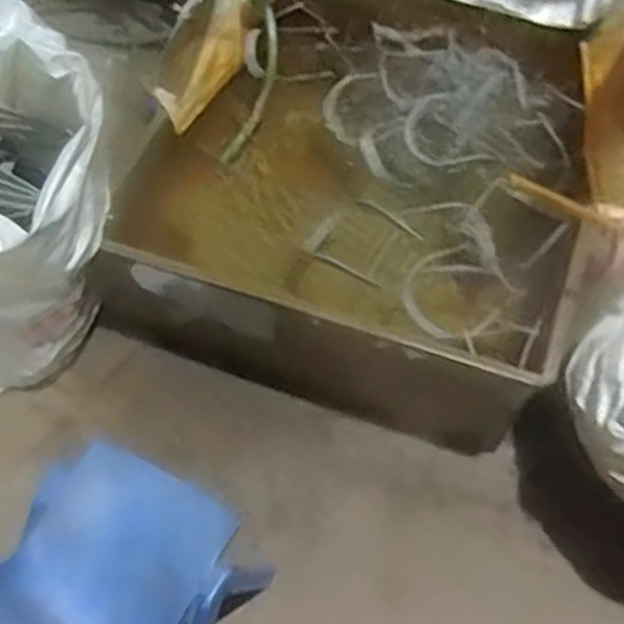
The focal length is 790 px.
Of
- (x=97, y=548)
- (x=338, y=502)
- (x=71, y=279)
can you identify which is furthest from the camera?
(x=338, y=502)

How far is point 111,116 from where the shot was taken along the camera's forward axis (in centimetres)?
202.9

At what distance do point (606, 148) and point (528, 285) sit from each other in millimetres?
284

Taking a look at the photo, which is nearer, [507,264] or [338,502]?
[338,502]

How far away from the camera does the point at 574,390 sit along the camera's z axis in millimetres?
1266

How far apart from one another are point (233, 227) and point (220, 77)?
310 millimetres

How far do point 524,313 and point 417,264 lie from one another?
201mm

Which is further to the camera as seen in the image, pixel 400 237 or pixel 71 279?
pixel 400 237

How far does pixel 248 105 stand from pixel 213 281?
49.9cm

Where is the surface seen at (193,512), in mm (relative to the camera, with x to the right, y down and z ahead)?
(-173, 294, 1127)

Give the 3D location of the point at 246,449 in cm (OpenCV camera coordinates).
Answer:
(-12.3, 25.7, 145.6)

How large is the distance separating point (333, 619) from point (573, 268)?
2.296 ft

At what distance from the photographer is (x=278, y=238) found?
164.2 cm

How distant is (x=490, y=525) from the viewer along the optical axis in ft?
4.39

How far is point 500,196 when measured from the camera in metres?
1.58

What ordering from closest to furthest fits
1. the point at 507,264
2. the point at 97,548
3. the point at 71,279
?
the point at 97,548, the point at 71,279, the point at 507,264

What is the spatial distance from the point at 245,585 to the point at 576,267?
2.438 feet

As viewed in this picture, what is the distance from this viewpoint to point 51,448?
1482mm

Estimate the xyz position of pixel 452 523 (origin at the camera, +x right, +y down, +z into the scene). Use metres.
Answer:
(0.229, 0.356, 1.351)

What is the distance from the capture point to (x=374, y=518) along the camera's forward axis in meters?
1.38

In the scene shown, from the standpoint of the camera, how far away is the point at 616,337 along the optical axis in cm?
126.2

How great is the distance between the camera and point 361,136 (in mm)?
1648

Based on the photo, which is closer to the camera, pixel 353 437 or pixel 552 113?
pixel 353 437
